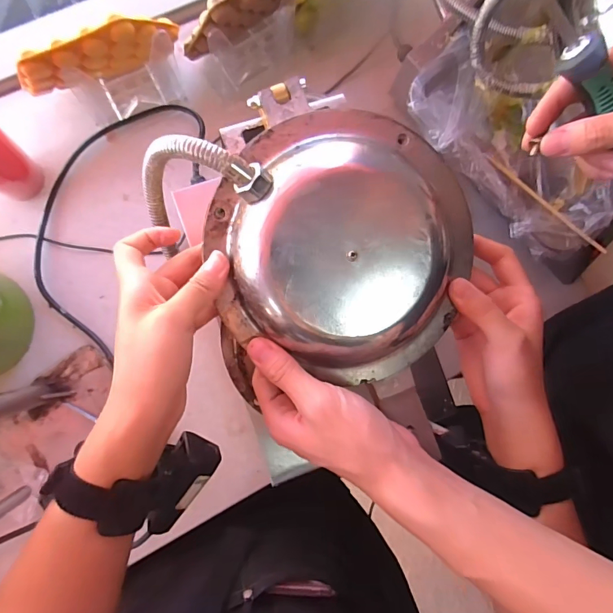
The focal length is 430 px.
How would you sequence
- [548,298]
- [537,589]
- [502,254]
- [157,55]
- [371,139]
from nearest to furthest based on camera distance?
1. [537,589]
2. [371,139]
3. [502,254]
4. [157,55]
5. [548,298]

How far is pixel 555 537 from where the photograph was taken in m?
0.260

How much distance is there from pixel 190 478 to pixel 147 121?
0.465m

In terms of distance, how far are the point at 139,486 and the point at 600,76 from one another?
0.381 m

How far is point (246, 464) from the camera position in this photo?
1.800 ft

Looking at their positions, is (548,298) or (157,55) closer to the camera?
(157,55)

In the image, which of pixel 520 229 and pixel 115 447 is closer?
pixel 115 447

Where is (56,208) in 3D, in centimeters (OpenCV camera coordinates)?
(-31.2, -12.3, 53.1)

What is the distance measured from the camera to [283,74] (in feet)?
1.944

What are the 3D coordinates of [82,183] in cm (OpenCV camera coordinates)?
(-28.5, -15.7, 54.1)

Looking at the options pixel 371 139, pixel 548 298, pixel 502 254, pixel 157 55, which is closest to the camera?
pixel 371 139

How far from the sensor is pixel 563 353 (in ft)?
1.508

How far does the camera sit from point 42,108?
560 millimetres

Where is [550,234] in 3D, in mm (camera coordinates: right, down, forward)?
(279, -82, 486)

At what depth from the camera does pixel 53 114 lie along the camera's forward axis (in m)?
0.561

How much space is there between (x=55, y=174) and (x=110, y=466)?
436 mm

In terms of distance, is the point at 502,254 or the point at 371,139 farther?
the point at 502,254

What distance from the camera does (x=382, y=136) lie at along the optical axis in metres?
0.298

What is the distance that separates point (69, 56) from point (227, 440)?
45.8cm

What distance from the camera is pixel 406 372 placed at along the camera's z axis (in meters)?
0.319

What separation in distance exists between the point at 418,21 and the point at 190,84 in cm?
30.8

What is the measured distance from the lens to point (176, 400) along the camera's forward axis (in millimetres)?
283

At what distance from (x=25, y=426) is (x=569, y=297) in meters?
0.717
